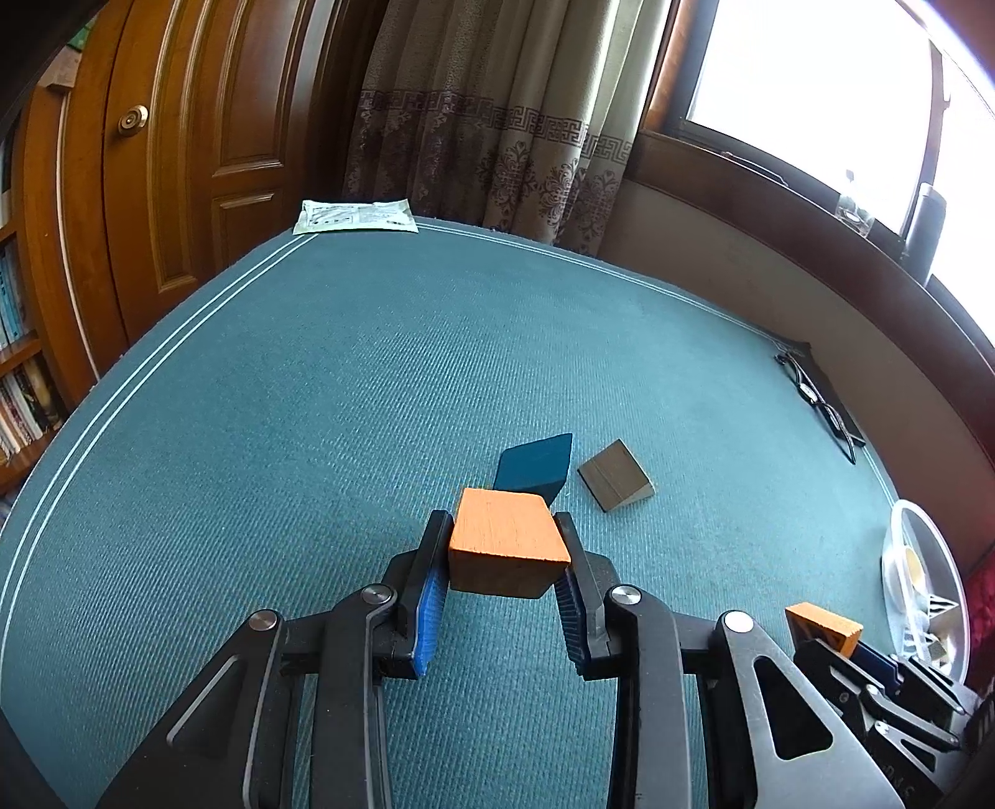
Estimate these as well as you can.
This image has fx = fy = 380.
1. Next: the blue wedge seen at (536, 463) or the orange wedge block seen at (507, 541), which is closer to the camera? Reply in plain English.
The closer one is the orange wedge block.
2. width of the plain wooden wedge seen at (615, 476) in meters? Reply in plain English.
My estimate is 0.028 m.
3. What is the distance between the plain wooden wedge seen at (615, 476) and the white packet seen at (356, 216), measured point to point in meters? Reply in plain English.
About 0.409 m.
